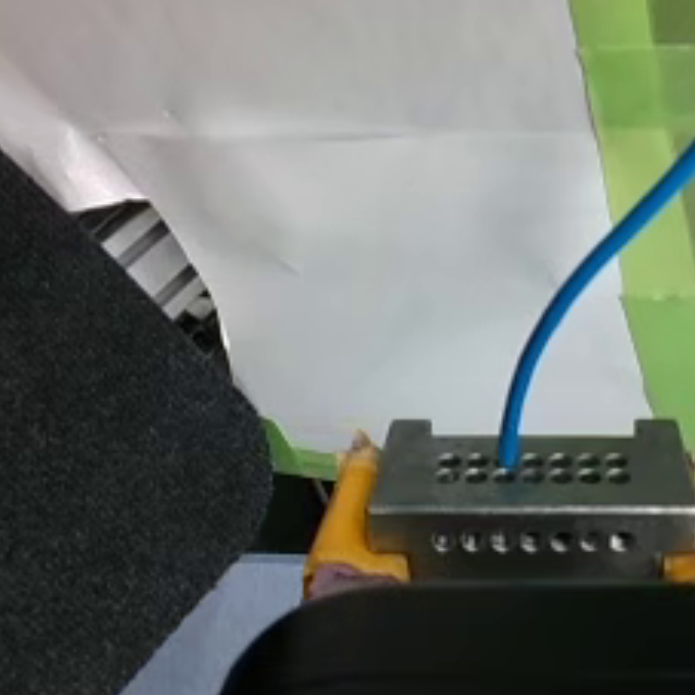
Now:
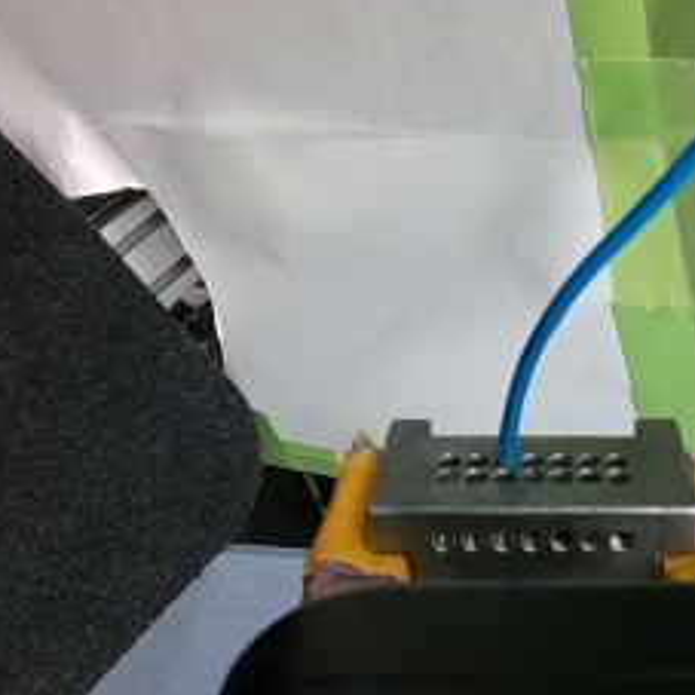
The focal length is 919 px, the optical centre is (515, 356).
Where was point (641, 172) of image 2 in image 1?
[648, 163]
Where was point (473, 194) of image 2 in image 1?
[477, 191]
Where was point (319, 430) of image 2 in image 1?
[328, 435]
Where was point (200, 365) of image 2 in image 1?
[207, 375]
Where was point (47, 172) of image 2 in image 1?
[48, 187]
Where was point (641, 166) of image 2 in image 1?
[647, 156]
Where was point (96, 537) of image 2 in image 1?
[110, 551]
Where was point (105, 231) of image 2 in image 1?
[108, 243]
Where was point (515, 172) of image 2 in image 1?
[519, 167]
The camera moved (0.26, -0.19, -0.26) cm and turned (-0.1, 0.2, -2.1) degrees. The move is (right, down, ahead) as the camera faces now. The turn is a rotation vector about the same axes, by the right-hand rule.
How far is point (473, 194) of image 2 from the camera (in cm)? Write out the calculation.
Same point in image 1: (477, 191)
Lens distortion: small
With the camera's turn undone = (477, 191) rotated by (0.1, -0.2, 2.1) degrees = (480, 188)
Disparity in x = 480 - 473 = 7 px, too small to triangulate
Depth: about 33.4 cm
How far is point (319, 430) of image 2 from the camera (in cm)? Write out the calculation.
Same point in image 1: (328, 435)
Lens distortion: small
With the camera's turn undone = (328, 435) rotated by (0.1, -0.2, 2.1) degrees = (322, 426)
Disparity in y = 426 - 430 = -4 px, too small to triangulate
Depth: about 50.4 cm
